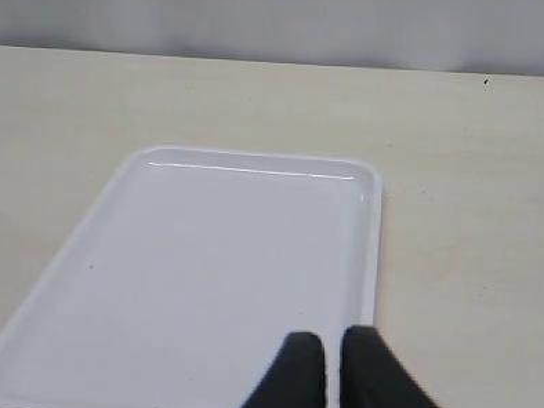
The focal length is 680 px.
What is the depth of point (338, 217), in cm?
48.3
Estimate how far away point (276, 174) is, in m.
0.530
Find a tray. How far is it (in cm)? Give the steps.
Location: (206, 254)
Opposite edges: (39, 279), (373, 306)
Span in the image = √((373 - 39)² + (306 - 279)²) = 335 px
Actual span ≈ 20.0 cm
Depth = focal length × actual span / span in the image = 680 × 20.0 / 335 = 40.6 cm
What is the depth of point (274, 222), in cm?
47.6
